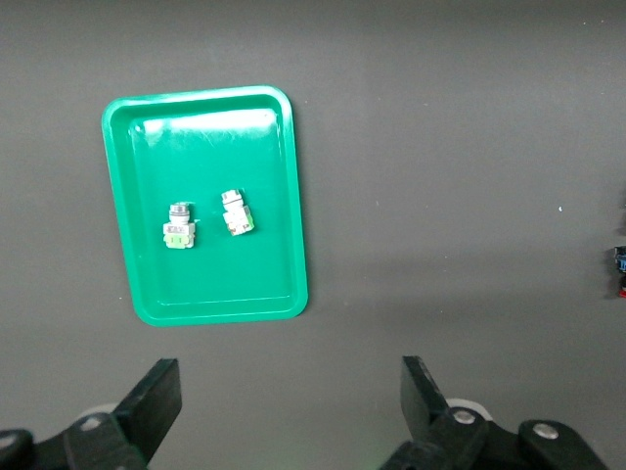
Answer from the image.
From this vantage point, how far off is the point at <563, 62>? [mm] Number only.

514

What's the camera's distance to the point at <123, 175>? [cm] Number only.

53.7

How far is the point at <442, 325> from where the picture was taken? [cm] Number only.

59.4

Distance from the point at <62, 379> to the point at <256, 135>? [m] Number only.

0.521

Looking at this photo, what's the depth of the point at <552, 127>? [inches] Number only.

20.9

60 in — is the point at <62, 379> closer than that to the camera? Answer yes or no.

yes

